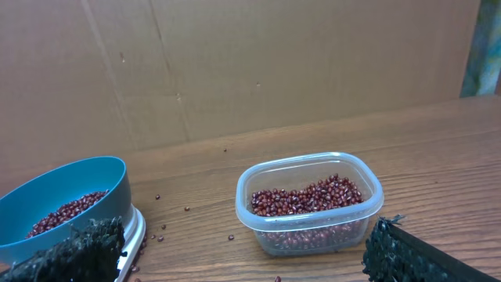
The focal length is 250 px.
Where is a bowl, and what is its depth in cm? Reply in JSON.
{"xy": [337, 225], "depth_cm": 26.1}
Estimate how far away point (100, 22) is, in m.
0.535
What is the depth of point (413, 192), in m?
0.350
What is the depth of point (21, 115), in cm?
62.2
